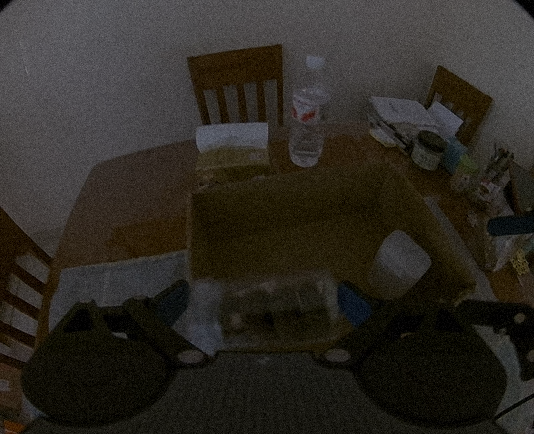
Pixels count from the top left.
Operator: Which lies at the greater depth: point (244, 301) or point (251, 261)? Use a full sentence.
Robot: Depth comparison of point (244, 301) and point (251, 261): the farther is point (251, 261).
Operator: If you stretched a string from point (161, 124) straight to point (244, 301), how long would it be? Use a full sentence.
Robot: A string stretched from point (161, 124) to point (244, 301) would measure 44 inches.
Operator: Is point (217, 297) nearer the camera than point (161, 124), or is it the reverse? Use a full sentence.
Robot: Between point (161, 124) and point (217, 297), the nearer to the camera turns out to be point (217, 297).
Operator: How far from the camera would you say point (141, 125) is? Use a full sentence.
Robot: Measured from the camera, point (141, 125) is 39 inches away.
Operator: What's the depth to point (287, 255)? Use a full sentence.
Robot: The depth of point (287, 255) is 14 inches.
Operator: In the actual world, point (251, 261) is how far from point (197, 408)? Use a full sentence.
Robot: A string stretched from point (251, 261) to point (197, 408) would measure 12 inches.
